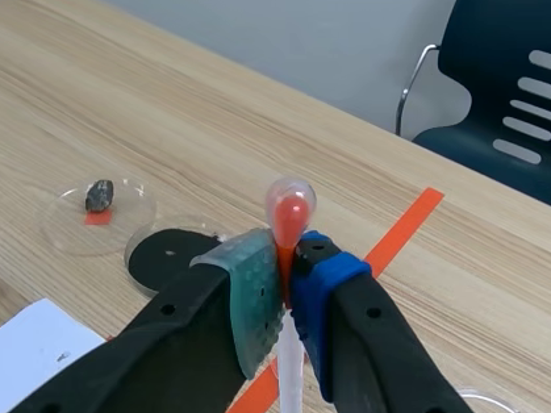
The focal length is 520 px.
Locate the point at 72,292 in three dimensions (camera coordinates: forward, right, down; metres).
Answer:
(0.401, -0.151, 0.065)

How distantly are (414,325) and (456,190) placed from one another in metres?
0.191

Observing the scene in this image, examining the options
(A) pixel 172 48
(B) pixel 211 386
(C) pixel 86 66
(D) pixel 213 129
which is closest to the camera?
(B) pixel 211 386

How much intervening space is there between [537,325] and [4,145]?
1.700 feet

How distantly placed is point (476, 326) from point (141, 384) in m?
0.376

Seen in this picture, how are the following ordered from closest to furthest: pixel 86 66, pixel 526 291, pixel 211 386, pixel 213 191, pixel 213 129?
pixel 211 386
pixel 526 291
pixel 213 191
pixel 213 129
pixel 86 66

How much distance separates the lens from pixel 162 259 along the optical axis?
16.83 inches

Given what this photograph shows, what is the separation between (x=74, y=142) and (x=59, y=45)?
0.216 m

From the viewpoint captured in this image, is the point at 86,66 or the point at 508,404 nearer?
the point at 508,404

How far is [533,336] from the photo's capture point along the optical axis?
391mm

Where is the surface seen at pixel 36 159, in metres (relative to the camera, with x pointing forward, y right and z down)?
(0.516, -0.225, -0.043)

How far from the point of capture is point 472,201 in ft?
1.681

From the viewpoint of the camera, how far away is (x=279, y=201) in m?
0.112

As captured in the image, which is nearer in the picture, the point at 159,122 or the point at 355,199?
the point at 355,199

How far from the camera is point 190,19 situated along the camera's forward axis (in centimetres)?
112.7

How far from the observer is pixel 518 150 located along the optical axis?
1.107 m

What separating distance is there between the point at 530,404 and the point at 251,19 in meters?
0.962

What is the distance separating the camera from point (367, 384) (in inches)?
2.92

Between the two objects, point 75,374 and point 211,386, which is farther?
point 211,386

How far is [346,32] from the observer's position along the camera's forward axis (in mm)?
1105

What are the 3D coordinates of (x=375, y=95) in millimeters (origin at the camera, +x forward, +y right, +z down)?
(1196, 233, -257)

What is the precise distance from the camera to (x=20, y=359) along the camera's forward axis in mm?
356

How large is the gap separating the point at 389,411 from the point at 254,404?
0.296 m
